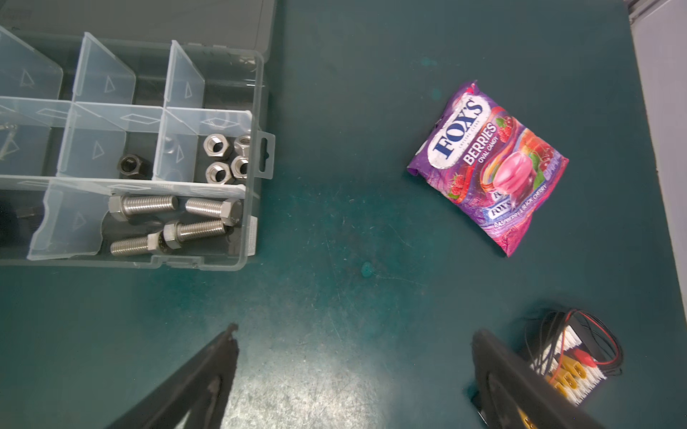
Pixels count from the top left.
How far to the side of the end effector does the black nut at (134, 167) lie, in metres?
0.228m to the left.

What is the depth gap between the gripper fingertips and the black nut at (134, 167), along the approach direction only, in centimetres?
About 18.5cm.

